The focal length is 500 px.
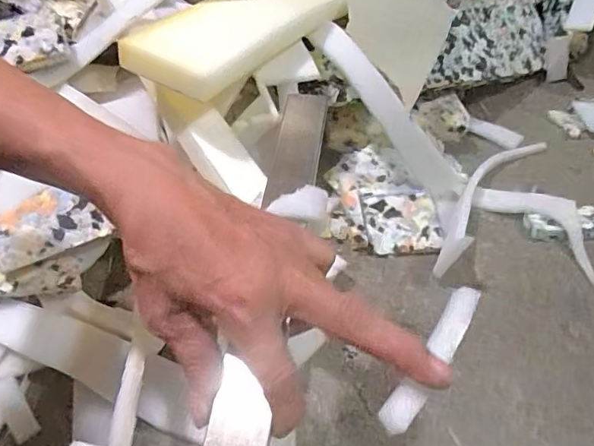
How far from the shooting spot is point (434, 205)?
0.673 meters

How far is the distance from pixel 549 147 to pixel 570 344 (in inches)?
14.15

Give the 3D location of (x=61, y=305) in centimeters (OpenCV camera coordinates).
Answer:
(-25.4, 8.8, 53.6)

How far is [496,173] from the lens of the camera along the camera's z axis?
2.470 ft

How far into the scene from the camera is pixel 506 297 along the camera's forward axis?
24.35 inches

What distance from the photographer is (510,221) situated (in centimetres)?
70.4

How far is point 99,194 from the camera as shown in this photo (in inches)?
10.05

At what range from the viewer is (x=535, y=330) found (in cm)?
59.4

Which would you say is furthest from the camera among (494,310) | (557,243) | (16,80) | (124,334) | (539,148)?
(539,148)

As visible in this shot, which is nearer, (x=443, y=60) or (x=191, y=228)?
(x=191, y=228)

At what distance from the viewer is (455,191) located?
2.348 ft

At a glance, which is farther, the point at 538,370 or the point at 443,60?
the point at 443,60

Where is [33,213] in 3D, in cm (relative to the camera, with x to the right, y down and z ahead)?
(-27.3, -1.0, 50.5)

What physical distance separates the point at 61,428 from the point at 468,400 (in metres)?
0.398

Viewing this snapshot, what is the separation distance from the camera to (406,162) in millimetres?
704

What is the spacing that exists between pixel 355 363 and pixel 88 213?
328 mm

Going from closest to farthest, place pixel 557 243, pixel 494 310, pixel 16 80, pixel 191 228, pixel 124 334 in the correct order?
1. pixel 191 228
2. pixel 16 80
3. pixel 124 334
4. pixel 494 310
5. pixel 557 243

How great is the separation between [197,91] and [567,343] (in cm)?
47.9

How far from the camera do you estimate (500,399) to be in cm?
54.4

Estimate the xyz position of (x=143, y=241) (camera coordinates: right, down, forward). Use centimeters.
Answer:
(-7.5, 0.9, 24.2)

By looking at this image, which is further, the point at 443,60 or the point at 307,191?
the point at 443,60

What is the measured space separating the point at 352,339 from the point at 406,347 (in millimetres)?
24

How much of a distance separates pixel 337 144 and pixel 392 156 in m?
0.084
